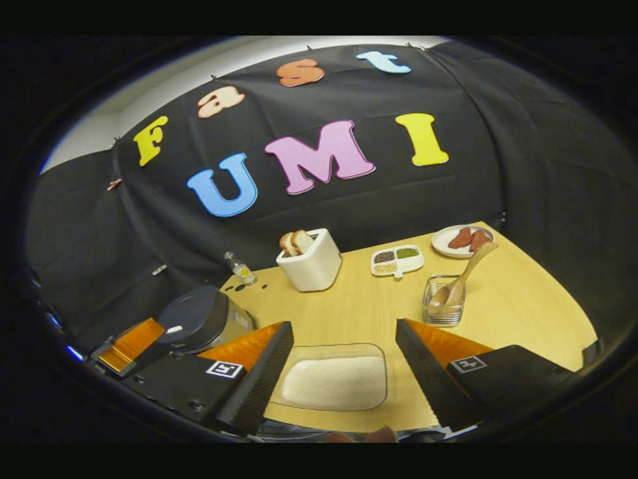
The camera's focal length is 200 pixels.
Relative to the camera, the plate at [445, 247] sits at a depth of 52 centimeters.
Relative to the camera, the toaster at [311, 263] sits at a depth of 55 centimeters.
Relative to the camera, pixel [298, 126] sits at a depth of 62 centimeters.
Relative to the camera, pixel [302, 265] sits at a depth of 56 centimeters.
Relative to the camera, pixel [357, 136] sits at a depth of 61 centimeters.
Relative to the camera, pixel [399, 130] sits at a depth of 57 centimeters.
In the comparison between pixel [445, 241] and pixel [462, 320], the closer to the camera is pixel [462, 320].
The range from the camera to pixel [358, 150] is 64 centimeters.
